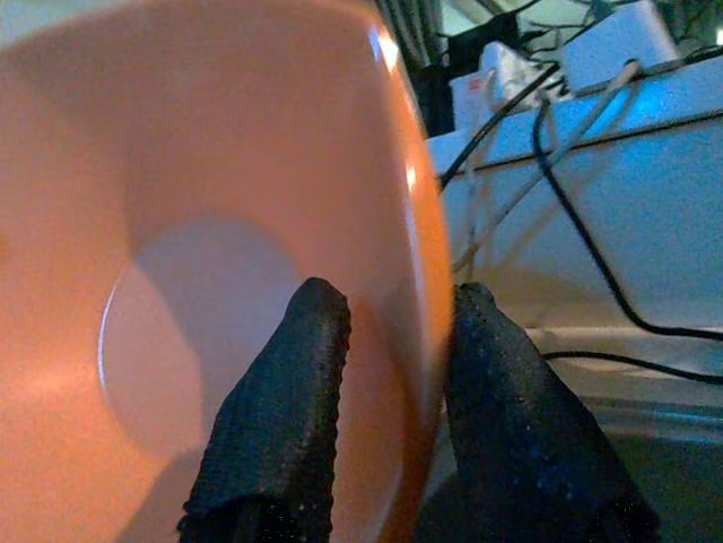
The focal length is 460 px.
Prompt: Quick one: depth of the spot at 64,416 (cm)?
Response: Roughly 15.9 cm.

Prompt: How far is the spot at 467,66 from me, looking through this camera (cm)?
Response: Estimated at 47.5 cm.

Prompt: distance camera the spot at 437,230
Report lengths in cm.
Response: Somewhere near 8.3 cm.

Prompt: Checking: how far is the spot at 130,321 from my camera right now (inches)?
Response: Depth: 6.7 in.

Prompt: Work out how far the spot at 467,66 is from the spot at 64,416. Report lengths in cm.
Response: Straight line: 46.7 cm.

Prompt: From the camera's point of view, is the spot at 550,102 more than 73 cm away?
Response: no

